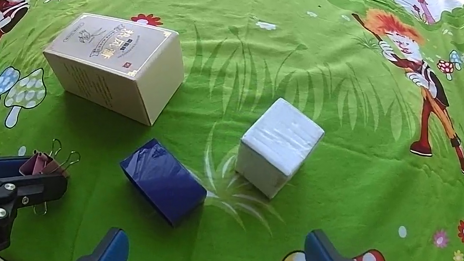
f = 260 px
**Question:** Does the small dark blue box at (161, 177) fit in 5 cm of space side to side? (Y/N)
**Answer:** Y

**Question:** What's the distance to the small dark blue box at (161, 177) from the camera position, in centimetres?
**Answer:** 14.5 cm

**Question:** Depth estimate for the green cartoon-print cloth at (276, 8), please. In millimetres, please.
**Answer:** 257 mm

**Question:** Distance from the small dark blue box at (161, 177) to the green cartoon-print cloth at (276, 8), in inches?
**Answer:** 9.5 in

